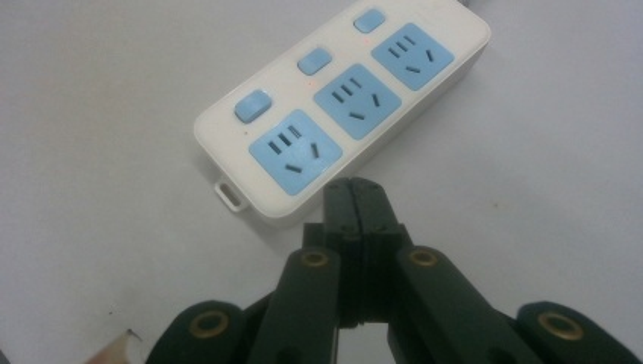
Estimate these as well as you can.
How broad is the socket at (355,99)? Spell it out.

Three centimetres

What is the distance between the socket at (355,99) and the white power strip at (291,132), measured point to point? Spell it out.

Four centimetres

